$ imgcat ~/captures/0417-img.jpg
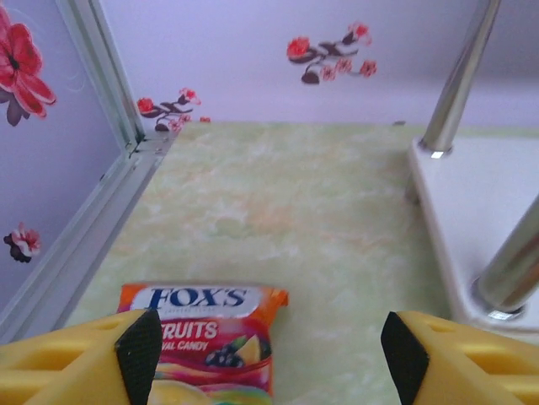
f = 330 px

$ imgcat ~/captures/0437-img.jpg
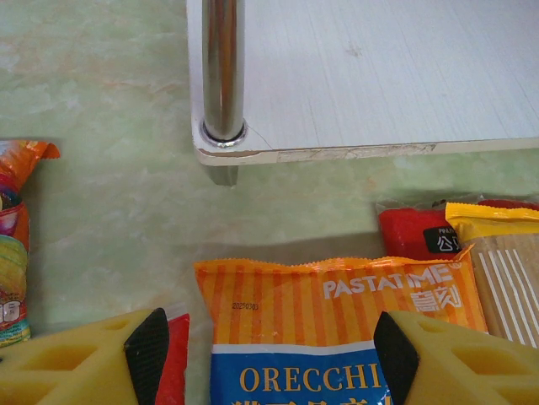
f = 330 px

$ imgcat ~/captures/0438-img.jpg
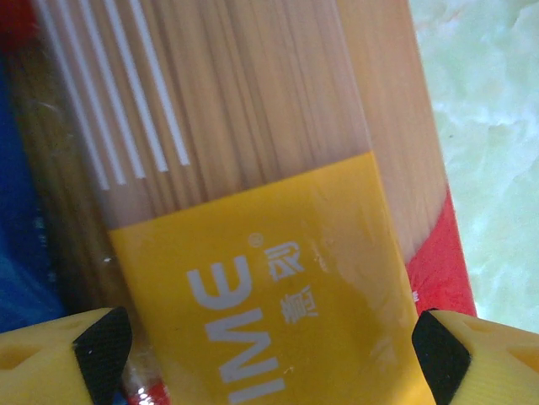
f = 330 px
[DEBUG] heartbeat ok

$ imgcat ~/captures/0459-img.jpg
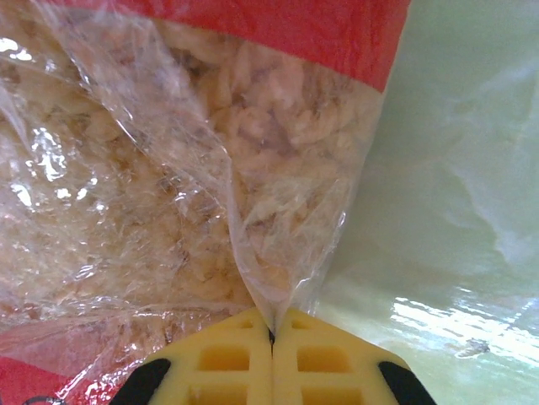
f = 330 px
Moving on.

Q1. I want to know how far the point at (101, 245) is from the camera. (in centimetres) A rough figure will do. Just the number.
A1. 12

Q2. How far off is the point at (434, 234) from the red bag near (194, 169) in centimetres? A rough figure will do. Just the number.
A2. 8

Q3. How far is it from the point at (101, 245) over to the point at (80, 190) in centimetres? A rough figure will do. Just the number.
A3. 2

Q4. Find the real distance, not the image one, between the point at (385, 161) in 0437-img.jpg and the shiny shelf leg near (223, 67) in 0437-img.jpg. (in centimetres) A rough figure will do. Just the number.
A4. 19

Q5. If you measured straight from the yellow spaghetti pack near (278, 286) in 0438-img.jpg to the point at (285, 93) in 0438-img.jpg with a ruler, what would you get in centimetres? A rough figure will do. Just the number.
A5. 5

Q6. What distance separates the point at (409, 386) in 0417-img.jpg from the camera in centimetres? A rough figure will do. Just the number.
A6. 8

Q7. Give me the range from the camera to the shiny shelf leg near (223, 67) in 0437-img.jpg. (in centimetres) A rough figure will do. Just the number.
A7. 16

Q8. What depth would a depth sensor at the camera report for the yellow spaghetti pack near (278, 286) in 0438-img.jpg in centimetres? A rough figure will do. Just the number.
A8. 9

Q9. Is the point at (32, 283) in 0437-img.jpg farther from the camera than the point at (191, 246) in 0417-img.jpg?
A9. No

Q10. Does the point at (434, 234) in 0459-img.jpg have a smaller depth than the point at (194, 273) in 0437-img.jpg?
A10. Yes

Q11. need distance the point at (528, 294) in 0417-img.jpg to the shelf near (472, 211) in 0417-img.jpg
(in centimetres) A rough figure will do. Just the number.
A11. 8

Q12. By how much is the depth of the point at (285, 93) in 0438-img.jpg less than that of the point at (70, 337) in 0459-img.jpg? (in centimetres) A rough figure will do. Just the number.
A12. 4

